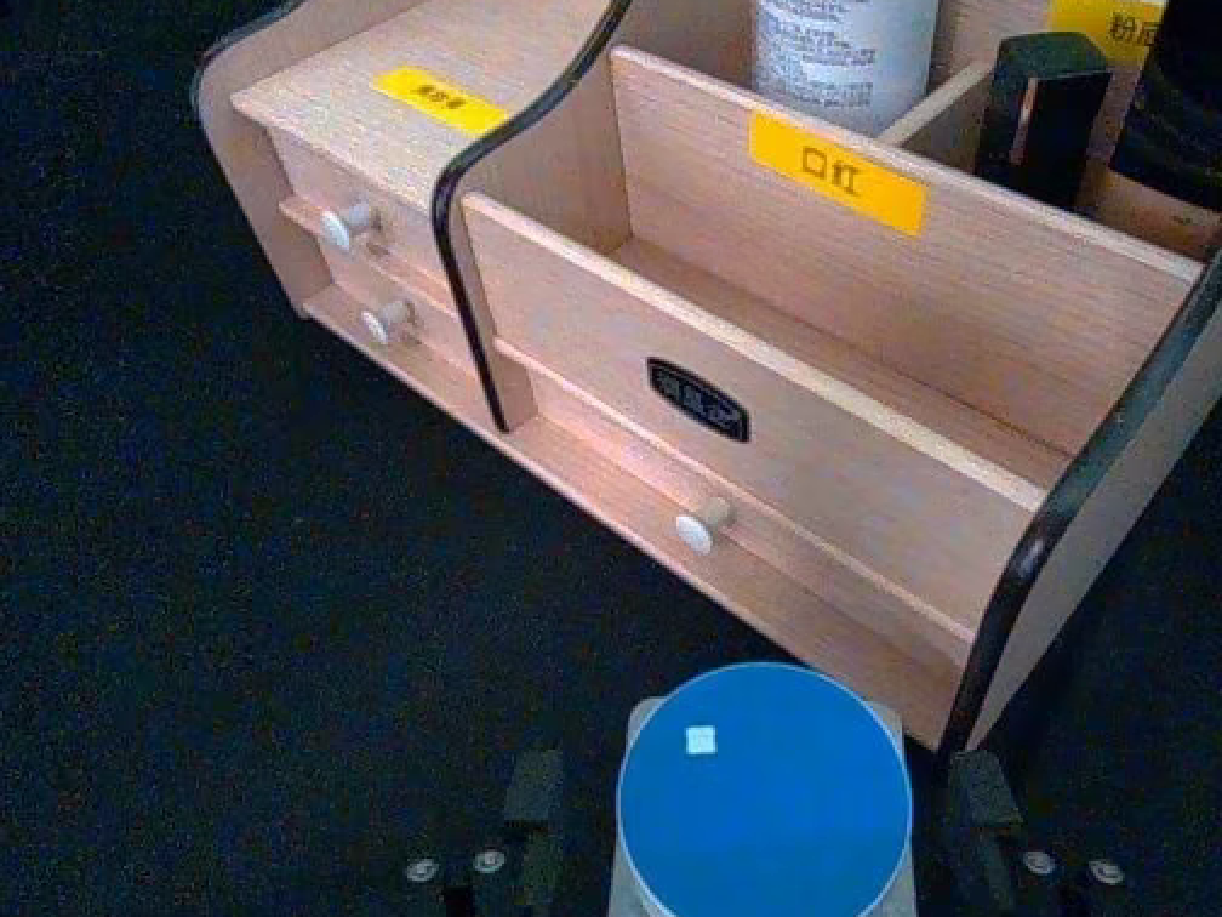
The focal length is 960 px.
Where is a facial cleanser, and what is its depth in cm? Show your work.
Location: (840, 6)
Opposite edges: (755, 14), (937, 14)
Span in the image = 937 - 755 = 182 px
True span ~ 4.3 cm
Depth = focal length * true span / span in the image = 960 * 4.3 / 182 = 22.7 cm
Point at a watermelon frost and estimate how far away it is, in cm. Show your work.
Location: (764, 806)
Opposite edges: (617, 830), (912, 825)
Span in the image = sqrt((912 - 617)**2 + (830 - 825)**2) = 295 px
True span ~ 5.2 cm
Depth = focal length * true span / span in the image = 960 * 5.2 / 295 = 16.9 cm
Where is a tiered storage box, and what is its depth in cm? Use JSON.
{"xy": [767, 406], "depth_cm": 20.3}
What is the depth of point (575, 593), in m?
0.27
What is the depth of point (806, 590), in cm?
25.9
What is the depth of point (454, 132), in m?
0.27
